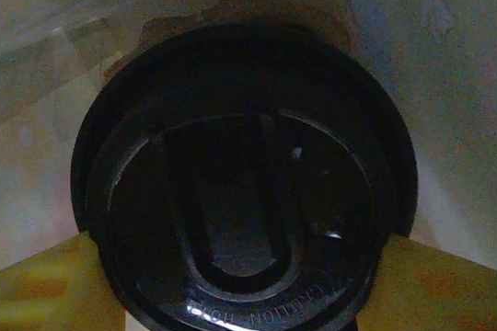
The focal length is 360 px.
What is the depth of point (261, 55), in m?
0.073
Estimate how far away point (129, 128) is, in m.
0.069
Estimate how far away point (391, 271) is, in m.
0.072
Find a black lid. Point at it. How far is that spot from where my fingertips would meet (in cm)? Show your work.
Where the fingertips would meet: at (243, 252), depth ≈ 9.3 cm
Black lid: at (241, 211), depth ≈ 7.1 cm
Ahead = object depth - fingertip depth = 7.1 - 9.3 = -2.2 cm
Right of the fingertips ≈ -0.1 cm
Down from the fingertips ≈ -1.6 cm
Distance = √(ahead² + right² + down²) = √((-2.2)² + (-0.1)² + (-1.6)²) = 2.7 cm
